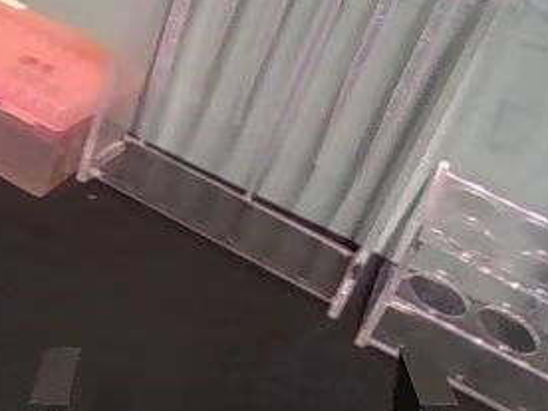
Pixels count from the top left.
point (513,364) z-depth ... 38.8 centimeters.
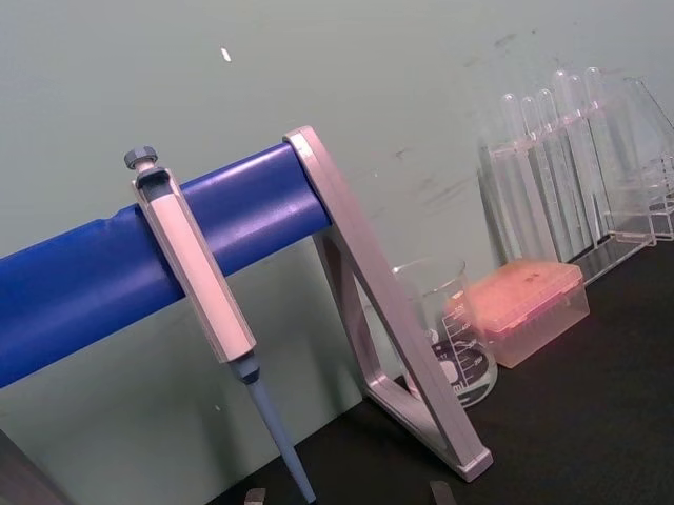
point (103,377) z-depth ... 40.1 centimeters.
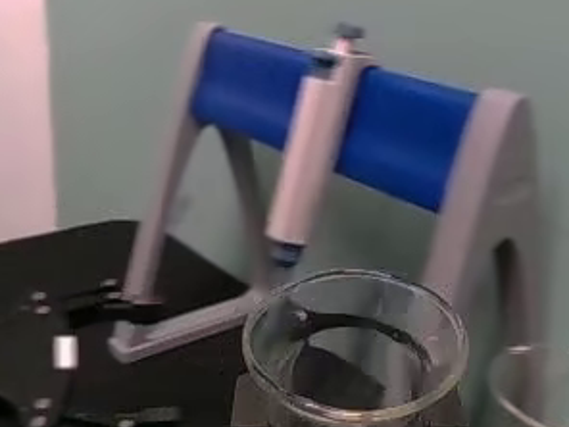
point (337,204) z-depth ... 64.6 centimeters.
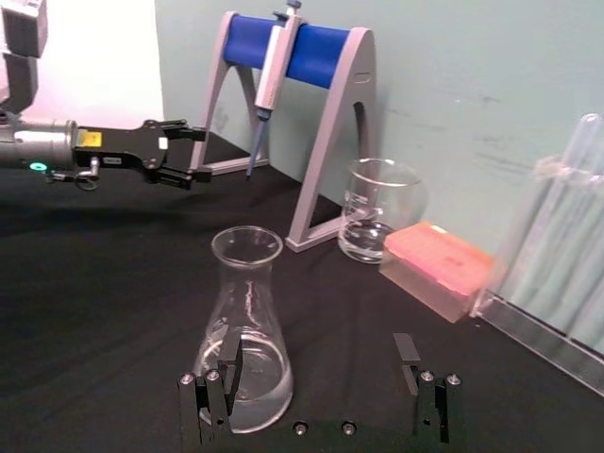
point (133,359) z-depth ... 32.7 centimeters.
